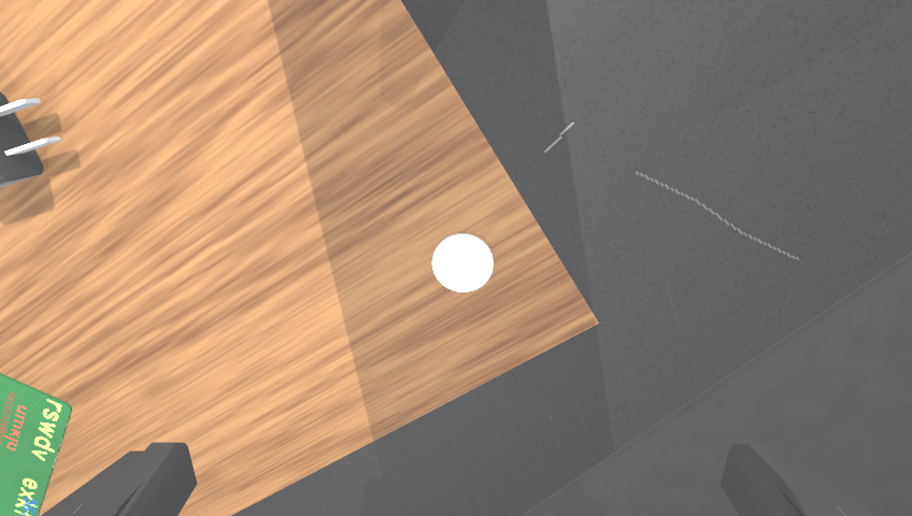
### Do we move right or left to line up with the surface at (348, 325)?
Left!

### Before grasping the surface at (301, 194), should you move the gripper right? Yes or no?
no

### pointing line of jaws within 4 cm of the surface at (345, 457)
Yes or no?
no

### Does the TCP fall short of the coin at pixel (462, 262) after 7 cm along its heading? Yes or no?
yes

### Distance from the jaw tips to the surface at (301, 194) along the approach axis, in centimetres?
Roughly 10.7 cm ahead of the tips.

